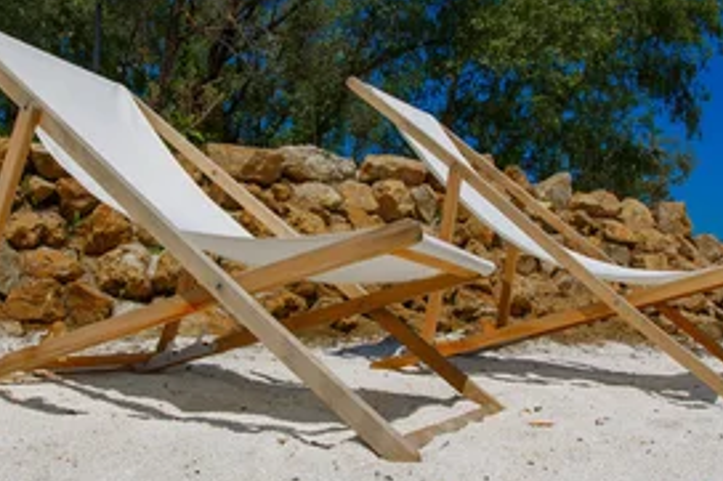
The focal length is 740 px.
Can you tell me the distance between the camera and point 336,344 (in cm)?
407

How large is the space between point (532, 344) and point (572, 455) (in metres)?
2.37

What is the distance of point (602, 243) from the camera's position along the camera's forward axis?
17.7ft

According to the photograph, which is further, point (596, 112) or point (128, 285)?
point (596, 112)

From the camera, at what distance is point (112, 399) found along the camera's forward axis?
245cm

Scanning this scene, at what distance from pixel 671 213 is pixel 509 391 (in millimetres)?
3515

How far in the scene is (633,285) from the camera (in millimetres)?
3317

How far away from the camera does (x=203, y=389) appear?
2.73 metres

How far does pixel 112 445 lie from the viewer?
1858mm

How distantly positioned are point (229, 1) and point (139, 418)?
22.4 ft

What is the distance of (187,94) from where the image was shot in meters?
7.40

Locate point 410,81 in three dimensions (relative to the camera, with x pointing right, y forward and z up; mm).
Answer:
(611, 9588, 2056)

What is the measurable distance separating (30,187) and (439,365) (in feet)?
8.80

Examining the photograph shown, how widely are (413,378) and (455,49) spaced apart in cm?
715

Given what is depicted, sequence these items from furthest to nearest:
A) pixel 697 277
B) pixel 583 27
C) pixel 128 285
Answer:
pixel 583 27 > pixel 128 285 > pixel 697 277

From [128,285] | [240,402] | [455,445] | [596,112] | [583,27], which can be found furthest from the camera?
[596,112]

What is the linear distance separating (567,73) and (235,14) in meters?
4.25

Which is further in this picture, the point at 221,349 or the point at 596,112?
the point at 596,112

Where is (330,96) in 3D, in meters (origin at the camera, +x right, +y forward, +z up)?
(-0.39, 8.95, 1.74)

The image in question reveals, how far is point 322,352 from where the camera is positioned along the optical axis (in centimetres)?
388

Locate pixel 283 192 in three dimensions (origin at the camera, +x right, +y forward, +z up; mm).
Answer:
(-489, 4517, 294)

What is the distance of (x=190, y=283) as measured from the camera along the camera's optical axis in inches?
95.8
